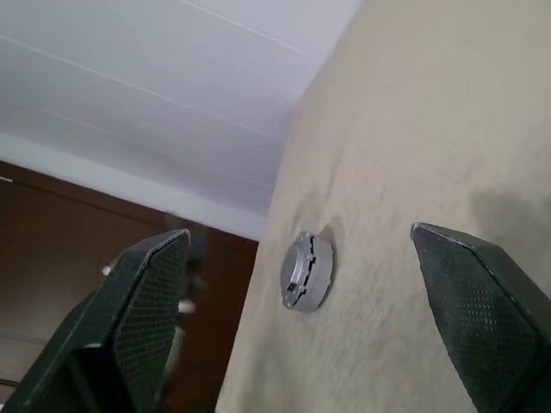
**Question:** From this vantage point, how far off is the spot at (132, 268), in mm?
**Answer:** 72 mm.

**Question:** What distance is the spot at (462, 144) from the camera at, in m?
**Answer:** 0.176 m.

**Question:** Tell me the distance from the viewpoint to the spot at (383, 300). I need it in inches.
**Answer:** 7.7 in.

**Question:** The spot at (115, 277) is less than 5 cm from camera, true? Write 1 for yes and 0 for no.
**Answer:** 0

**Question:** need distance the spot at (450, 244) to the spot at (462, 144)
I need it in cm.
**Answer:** 11.7 cm.

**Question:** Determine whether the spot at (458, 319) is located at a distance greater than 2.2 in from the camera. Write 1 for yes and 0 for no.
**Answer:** 1

